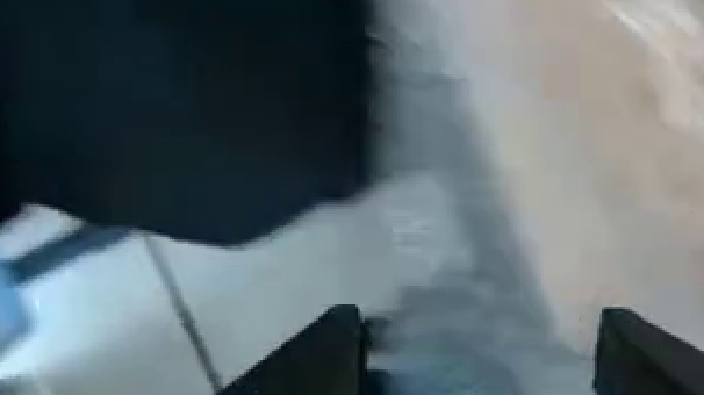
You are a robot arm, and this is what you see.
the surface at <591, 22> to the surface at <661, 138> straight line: 2.8 cm
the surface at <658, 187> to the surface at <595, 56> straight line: 3.0 cm
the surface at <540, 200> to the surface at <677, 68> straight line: 4.7 cm
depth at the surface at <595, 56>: 15.4 cm
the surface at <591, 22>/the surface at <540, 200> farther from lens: the surface at <540, 200>
